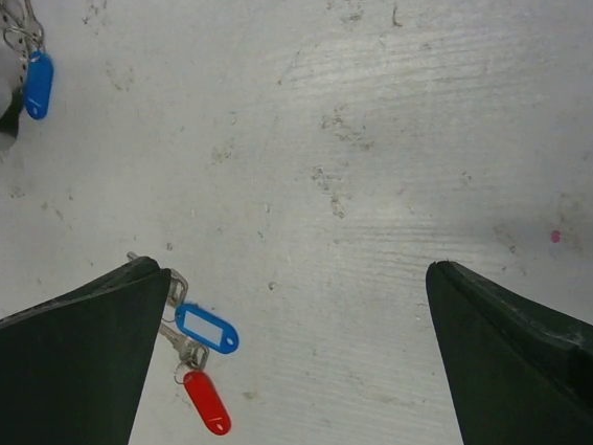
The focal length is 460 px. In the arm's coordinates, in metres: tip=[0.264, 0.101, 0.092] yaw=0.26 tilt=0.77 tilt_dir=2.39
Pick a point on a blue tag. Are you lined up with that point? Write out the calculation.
Blue tag: pixel (204, 327)
Going straight down, the gripper lands at: (377, 207)
Gap right in the image ≈ -0.111 m
Gap up in the image ≈ -0.091 m
Image right, in the arm's axes = (cos(yaw), sin(yaw)) = (cos(0.26), sin(0.26)) = (0.966, 0.257)
Image up, in the arm's axes = (-sin(yaw), cos(yaw)) = (-0.257, 0.966)
Move = gap right × image right + gap up × image up = -0.111 × (0.966, 0.257) + (-0.091) × (-0.257, 0.966) = (-0.084, -0.116) m
New position = tip + move = (0.264, 0.101) + (-0.084, -0.116) = (0.180, -0.015) m
Distance to move = √((-0.084)² + (-0.116)²) = 0.143 m
Lined up (within 0.02 m)? 0.143 ≥ 0.02, so no
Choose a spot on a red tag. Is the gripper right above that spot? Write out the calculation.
Red tag: pixel (198, 382)
Going straight down, the gripper lands at: (377, 207)
Gap right in the image ≈ -0.118 m
Gap up in the image ≈ -0.134 m
Image right, in the arm's axes = (cos(yaw), sin(yaw)) = (cos(0.26), sin(0.26)) = (0.966, 0.257)
Image up, in the arm's axes = (-sin(yaw), cos(yaw)) = (-0.257, 0.966)
Move = gap right × image right + gap up × image up = -0.118 × (0.966, 0.257) + (-0.134) × (-0.257, 0.966) = (-0.080, -0.160) m
New position = tip + move = (0.264, 0.101) + (-0.080, -0.160) = (0.184, -0.059) m
Distance to move = √((-0.080)² + (-0.160)²) = 0.179 m
Lined up (within 0.02 m)? 0.179 ≥ 0.02, so no
